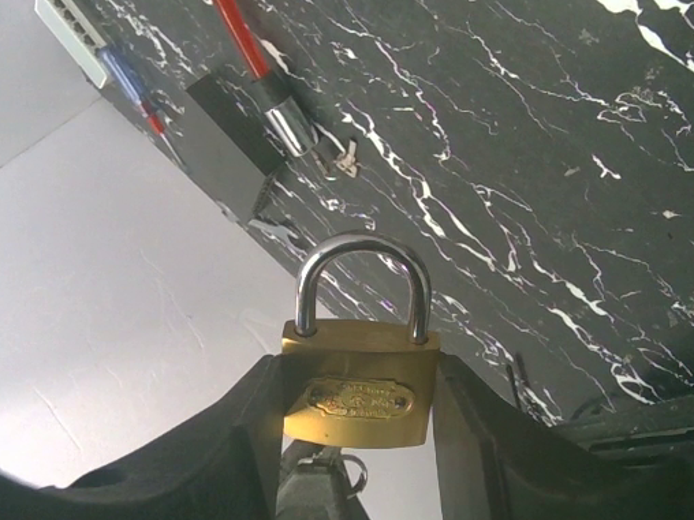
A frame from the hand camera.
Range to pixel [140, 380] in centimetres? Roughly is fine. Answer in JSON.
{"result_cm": 75}
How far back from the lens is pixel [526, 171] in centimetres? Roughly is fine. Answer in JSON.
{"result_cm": 31}
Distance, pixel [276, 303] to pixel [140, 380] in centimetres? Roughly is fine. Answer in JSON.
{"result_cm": 20}
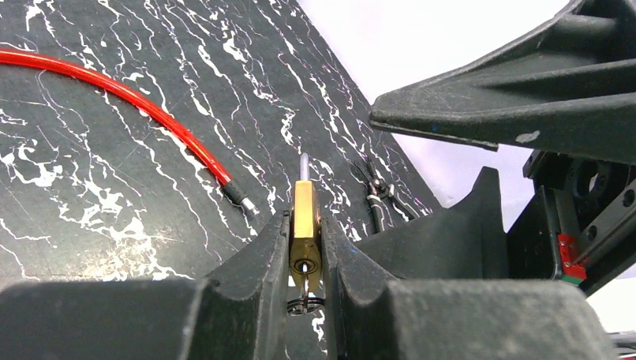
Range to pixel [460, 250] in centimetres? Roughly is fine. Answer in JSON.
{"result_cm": 18}
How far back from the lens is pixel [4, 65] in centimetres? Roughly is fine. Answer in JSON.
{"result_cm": 30}
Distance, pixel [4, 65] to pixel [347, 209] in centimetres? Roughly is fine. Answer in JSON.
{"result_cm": 41}
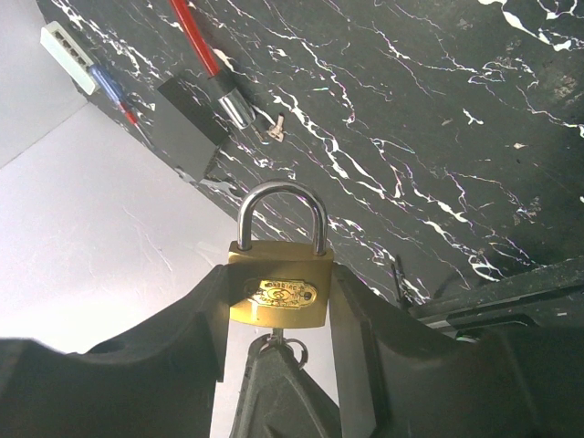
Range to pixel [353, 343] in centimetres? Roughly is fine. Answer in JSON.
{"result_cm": 9}
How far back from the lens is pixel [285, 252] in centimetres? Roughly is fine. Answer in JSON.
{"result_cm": 14}
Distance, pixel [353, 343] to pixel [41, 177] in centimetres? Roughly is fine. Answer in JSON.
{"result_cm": 83}
